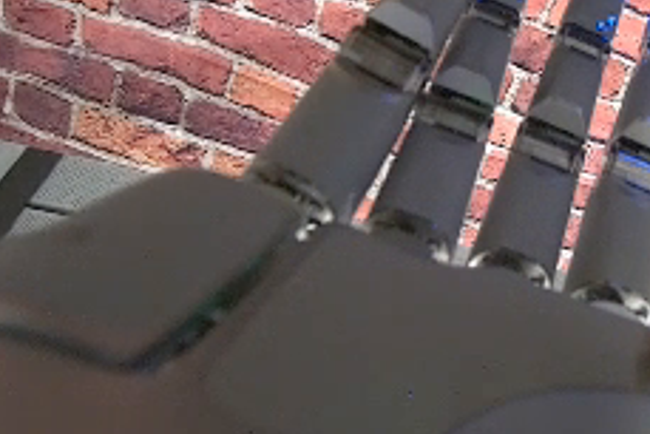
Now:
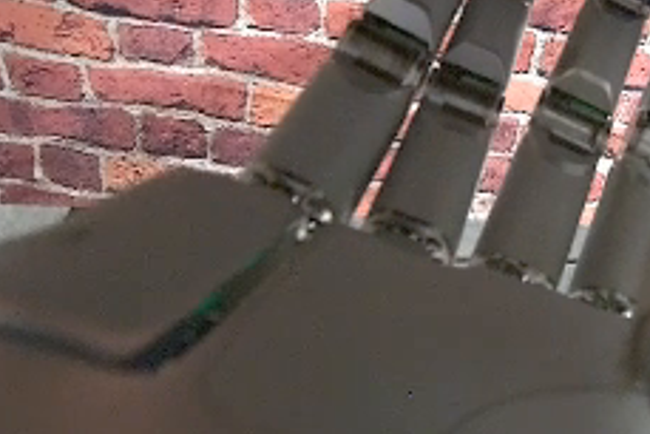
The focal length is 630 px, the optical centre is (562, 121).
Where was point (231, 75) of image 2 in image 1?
[219, 50]
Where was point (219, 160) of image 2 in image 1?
[191, 130]
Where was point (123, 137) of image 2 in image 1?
[100, 89]
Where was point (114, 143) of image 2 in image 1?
[91, 93]
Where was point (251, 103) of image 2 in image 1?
[233, 81]
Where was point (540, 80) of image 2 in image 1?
[515, 116]
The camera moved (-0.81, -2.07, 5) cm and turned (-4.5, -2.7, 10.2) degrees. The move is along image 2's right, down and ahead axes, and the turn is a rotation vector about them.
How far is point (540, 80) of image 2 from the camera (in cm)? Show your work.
In image 1: (515, 116)
Lens distortion: small
With the camera's turn undone = (515, 116) rotated by (4.5, 2.7, -10.2) degrees = (540, 72)
Disparity in y = 72 - 80 = -8 px, too small to triangulate
Estimated depth ≈ 90.3 cm
